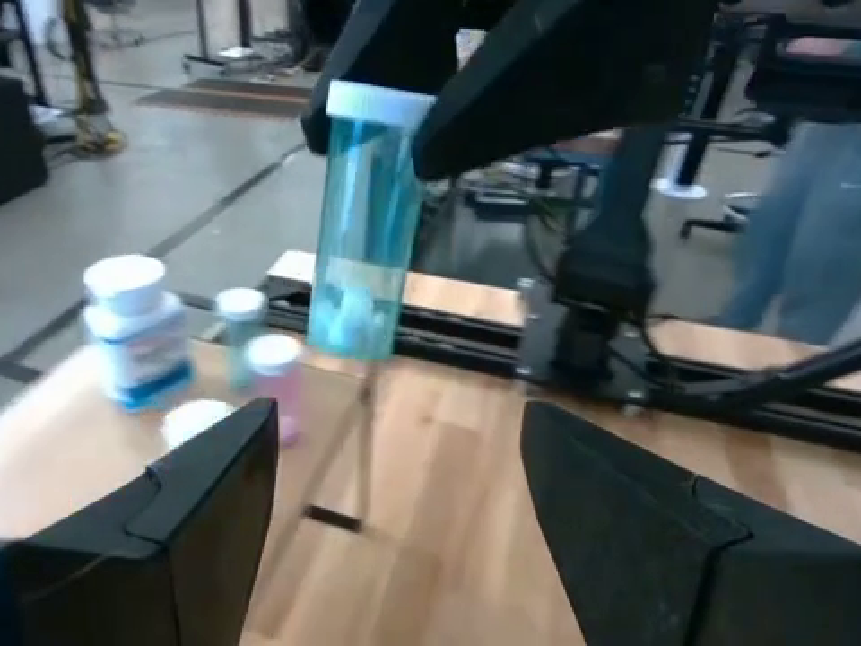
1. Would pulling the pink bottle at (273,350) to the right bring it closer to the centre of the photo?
yes
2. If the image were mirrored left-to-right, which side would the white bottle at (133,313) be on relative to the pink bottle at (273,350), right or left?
right
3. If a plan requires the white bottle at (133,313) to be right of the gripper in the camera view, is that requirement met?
no
